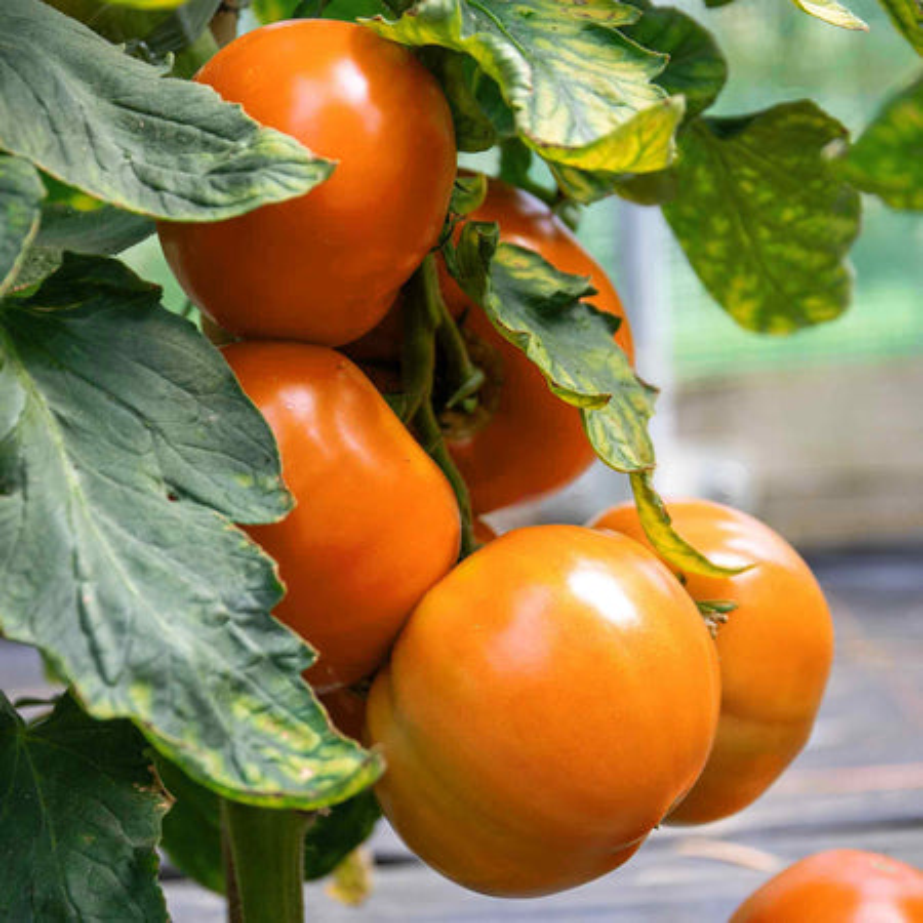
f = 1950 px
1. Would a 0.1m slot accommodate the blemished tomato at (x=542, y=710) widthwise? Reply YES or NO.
YES
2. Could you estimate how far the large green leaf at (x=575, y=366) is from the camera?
41.9cm
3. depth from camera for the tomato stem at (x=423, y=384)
44.7cm
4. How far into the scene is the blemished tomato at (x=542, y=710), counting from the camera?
39.9cm
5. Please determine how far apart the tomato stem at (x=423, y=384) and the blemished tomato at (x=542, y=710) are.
8.7cm
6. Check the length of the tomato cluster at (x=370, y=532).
18.6cm
